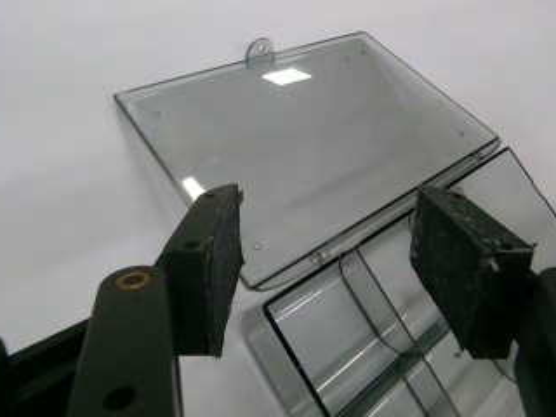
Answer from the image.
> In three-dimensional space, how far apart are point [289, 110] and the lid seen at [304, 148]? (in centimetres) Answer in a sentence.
The actual distance between point [289, 110] and the lid seen at [304, 148] is close to 2.7 cm.
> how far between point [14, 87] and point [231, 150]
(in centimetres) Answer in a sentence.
In the real scene, point [14, 87] and point [231, 150] are separated by 10.6 cm, point to point.
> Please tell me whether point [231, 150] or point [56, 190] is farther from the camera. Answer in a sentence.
Measured from the camera, the farther of point [231, 150] and point [56, 190] is point [231, 150].
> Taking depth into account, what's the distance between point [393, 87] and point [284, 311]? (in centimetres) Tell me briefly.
Point [393, 87] and point [284, 311] sit about 18.2 cm from each other.
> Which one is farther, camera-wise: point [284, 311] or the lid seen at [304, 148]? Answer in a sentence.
Of the pair point [284, 311] and the lid seen at [304, 148], the one farther out is the lid seen at [304, 148].
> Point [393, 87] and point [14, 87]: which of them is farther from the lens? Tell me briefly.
For point [393, 87] versus point [14, 87], the deeper object is point [393, 87].
